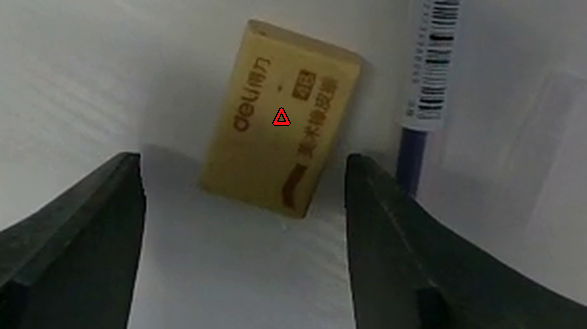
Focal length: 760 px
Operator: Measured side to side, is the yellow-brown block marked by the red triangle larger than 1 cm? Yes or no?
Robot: yes
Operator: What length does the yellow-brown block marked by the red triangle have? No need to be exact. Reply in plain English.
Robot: About 3 cm, I think.
